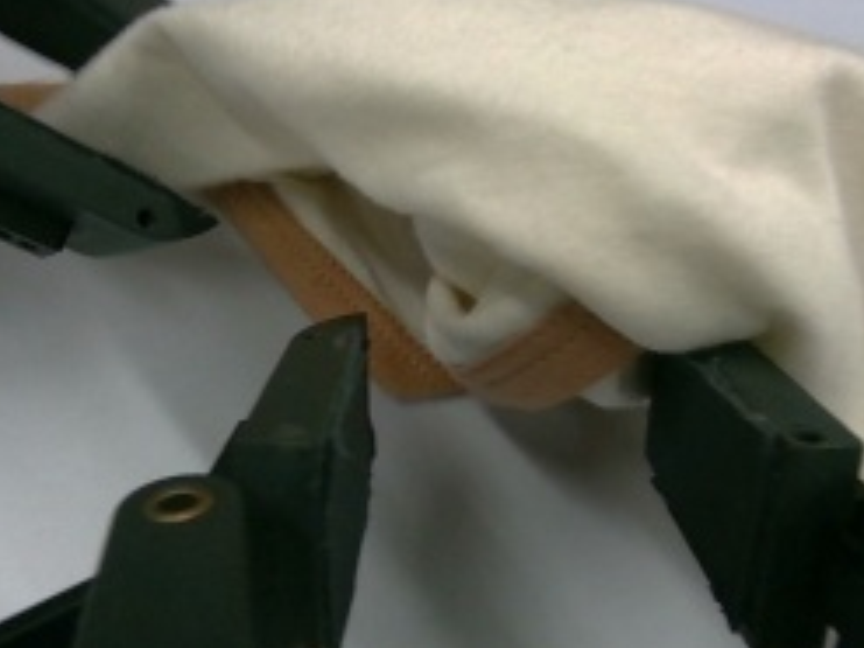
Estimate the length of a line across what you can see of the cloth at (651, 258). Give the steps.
True span ≈ 5.1 cm
Opposite edges: (606, 404), (727, 20)
Span in pixels = sqrt((727 - 606)^2 + (404 - 20)^2) = 403 px
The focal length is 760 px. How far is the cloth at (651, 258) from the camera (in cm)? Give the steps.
Depth = focal length * true span / span in pixels = 760 * 5.1 / 403 = 9.6 cm
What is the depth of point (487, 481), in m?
0.14
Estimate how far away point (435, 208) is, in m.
0.09
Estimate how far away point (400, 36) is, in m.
0.09
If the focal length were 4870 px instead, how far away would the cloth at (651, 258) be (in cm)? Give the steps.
Depth = focal length * true span / span in pixels = 4870 * 5.1 / 403 = 61.6 cm
